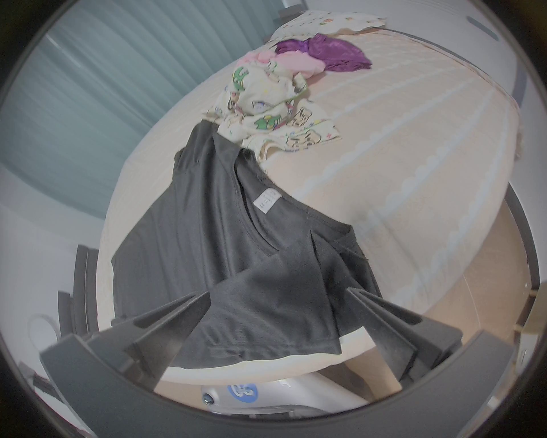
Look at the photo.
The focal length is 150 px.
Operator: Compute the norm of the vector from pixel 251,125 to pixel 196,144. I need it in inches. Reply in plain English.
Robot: From pixel 251,125 to pixel 196,144 it is 6.1 inches.
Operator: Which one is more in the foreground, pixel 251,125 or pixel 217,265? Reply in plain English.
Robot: Of pixel 251,125 and pixel 217,265, the shallower in depth is pixel 217,265.
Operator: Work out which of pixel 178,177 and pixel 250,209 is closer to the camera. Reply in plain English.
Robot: Between pixel 178,177 and pixel 250,209, the lens is nearest to pixel 250,209.
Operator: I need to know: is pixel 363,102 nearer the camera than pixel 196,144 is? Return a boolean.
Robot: true
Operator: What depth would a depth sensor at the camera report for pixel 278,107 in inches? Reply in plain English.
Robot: From the viewpoint of this photo, pixel 278,107 is 7.6 inches away.
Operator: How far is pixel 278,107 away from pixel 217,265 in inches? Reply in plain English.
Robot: Straight-line distance, pixel 278,107 to pixel 217,265: 9.5 inches.
